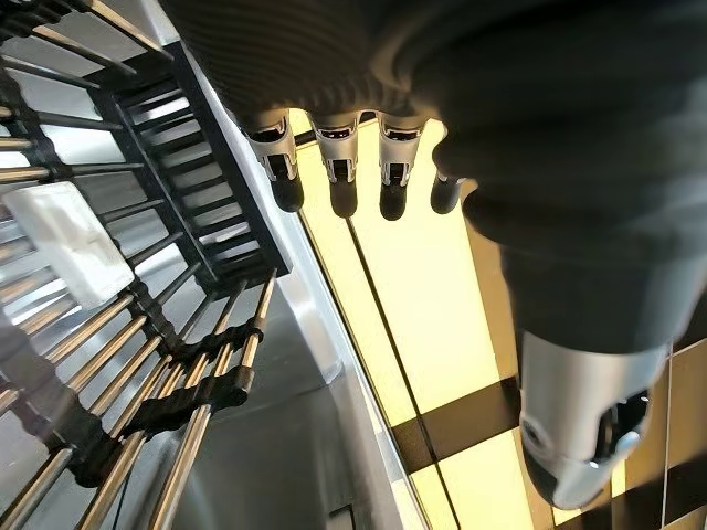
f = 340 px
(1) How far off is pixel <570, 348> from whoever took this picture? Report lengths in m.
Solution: 0.065 metres
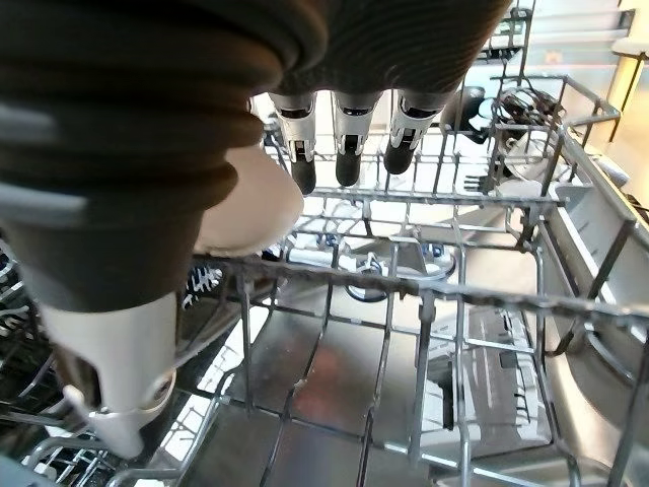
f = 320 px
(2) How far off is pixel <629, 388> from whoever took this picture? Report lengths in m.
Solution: 0.154 metres
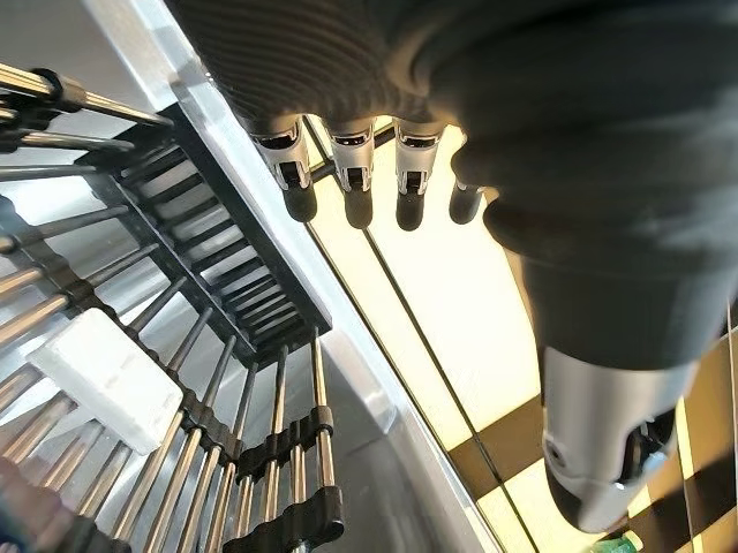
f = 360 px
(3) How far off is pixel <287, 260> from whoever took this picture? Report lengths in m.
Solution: 0.337 metres
